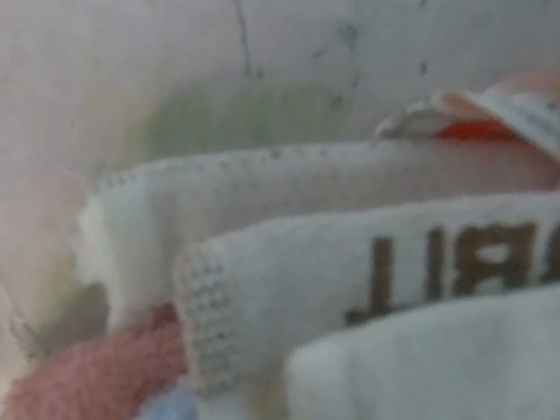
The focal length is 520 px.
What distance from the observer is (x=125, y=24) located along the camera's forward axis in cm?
7.1

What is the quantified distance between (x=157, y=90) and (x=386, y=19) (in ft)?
0.104

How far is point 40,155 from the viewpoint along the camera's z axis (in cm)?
7.1

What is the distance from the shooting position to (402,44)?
0.252ft

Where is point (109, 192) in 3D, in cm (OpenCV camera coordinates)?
(-2.2, -0.2, 6.9)

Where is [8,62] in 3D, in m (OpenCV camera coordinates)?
(-0.034, -0.017, 0.069)

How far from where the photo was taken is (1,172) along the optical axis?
0.232 ft

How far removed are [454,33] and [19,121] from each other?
0.194 feet

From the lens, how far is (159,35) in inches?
2.82

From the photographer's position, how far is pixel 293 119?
76mm

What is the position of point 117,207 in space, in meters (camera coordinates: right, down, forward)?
(-0.021, 0.000, 0.069)

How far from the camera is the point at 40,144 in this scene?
7.1 centimetres

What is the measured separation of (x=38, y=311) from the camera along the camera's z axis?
0.241 ft

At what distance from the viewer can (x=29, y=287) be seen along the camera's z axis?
0.240 feet

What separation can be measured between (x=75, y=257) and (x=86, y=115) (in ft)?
0.059
